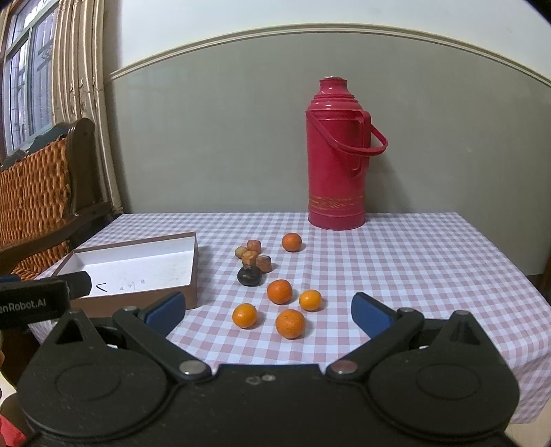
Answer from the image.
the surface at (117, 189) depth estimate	86.5cm
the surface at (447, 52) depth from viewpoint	47.3cm
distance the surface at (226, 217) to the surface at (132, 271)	33.4cm
